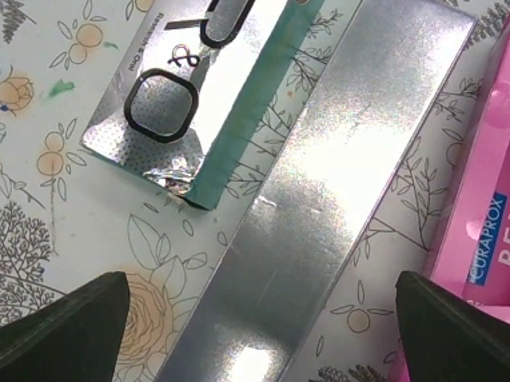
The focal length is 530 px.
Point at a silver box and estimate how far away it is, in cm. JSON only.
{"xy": [271, 283], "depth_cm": 17.2}
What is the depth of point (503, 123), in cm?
17.5
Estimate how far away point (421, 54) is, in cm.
17.0
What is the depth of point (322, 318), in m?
0.211
